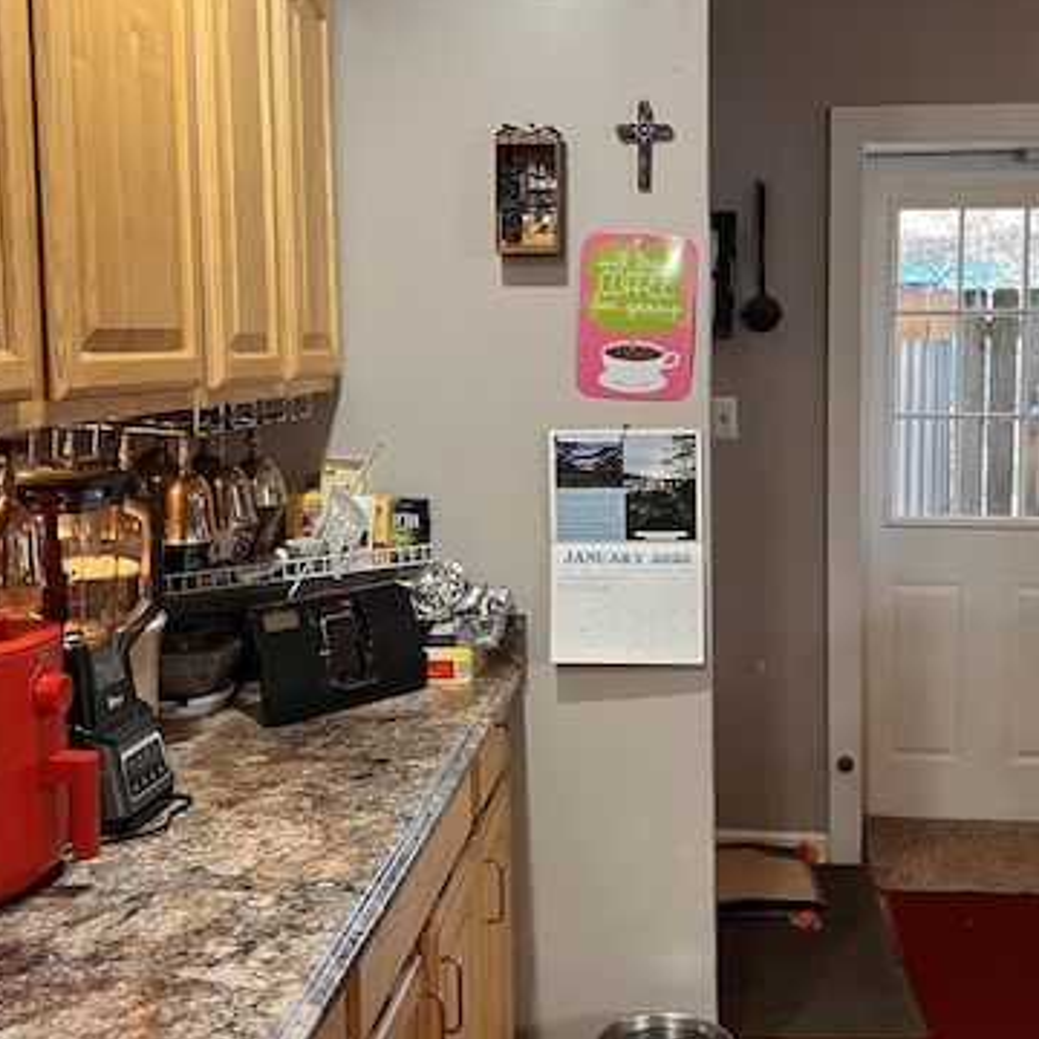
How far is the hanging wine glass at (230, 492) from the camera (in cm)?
224.0
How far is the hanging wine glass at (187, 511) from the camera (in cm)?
213.9
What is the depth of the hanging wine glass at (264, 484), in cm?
242.2
